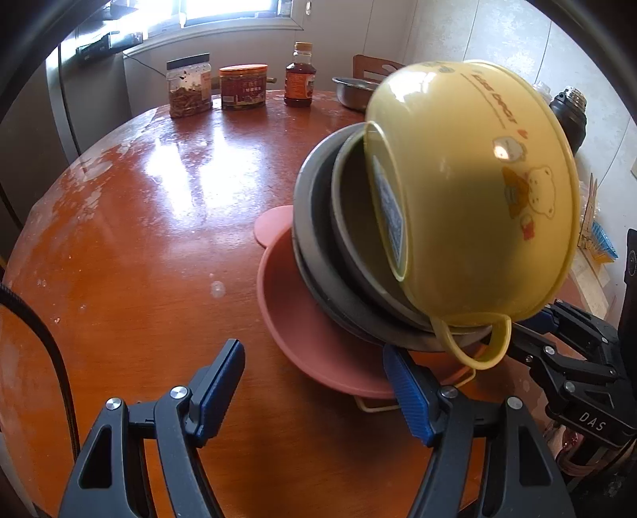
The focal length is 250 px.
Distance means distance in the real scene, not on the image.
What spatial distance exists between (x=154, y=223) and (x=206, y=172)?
90 millimetres

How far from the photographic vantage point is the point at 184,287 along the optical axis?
0.155 meters

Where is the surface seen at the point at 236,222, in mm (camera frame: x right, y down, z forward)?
(-68, -48, 197)

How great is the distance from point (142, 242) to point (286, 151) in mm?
205

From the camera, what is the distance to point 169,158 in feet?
0.847

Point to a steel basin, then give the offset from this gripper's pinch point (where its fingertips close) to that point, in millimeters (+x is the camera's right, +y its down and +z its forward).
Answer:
(352,92), offset (77, -424, 268)

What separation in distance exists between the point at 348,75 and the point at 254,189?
1316 mm

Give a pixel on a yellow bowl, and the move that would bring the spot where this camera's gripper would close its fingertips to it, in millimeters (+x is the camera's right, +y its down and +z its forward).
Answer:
(478, 199), offset (40, -54, -83)

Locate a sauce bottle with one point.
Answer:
(299, 76)

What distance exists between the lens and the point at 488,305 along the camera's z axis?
0.061m

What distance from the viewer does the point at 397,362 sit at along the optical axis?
0.302 feet

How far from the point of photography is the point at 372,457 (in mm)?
107

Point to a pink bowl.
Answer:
(303, 319)

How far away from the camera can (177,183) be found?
225mm

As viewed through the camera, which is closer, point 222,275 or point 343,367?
point 343,367

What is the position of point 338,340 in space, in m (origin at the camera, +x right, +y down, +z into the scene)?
(0.013, 0.036, 0.137)

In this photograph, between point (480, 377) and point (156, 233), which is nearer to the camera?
point (480, 377)

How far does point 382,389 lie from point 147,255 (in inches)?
7.67

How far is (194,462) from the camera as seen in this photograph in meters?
0.044

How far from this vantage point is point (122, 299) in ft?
0.463

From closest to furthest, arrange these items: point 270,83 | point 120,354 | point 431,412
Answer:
1. point 431,412
2. point 120,354
3. point 270,83

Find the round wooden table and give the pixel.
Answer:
[159, 239]
